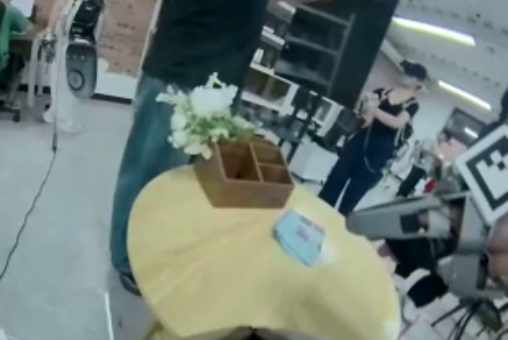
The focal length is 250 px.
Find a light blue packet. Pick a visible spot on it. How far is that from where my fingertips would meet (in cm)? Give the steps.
Where the fingertips would meet: at (264, 318), depth ≈ 11.0 cm
Light blue packet: at (300, 235), depth ≈ 51.2 cm
Ahead = object depth - fingertip depth = 51.2 - 11.0 = 40.2 cm
Right of the fingertips ≈ 10.3 cm
Down from the fingertips ≈ 1.2 cm
Total distance = sqrt(ahead^2 + right^2 + down^2) = sqrt(40.2^2 + 10.3^2 + 1.2^2) = 41.5 cm
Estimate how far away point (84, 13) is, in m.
1.368
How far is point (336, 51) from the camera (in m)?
1.459
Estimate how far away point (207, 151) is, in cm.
52.0
